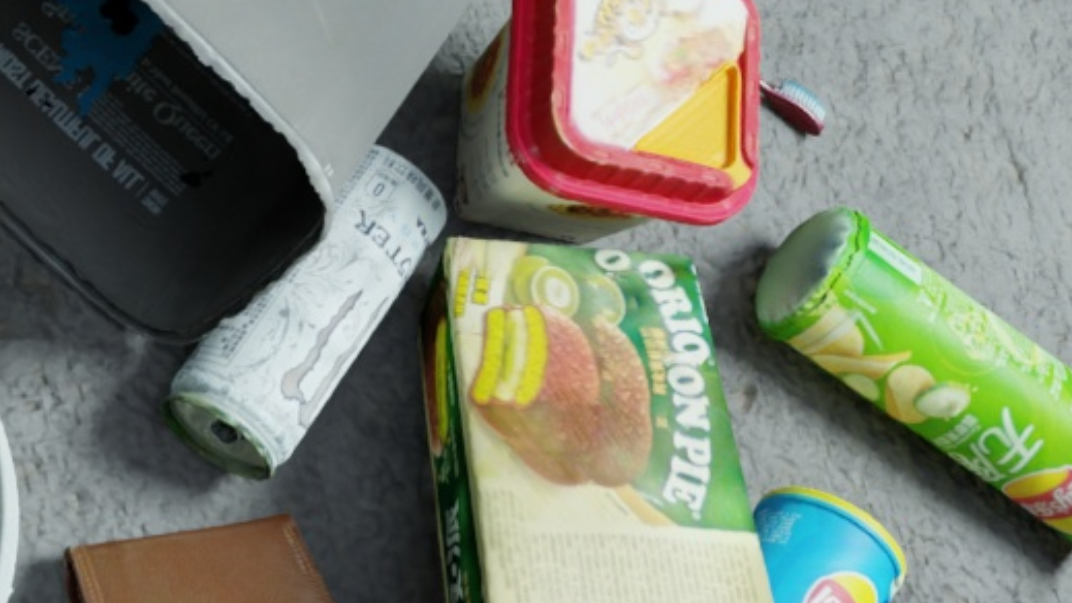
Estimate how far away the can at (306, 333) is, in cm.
80.6
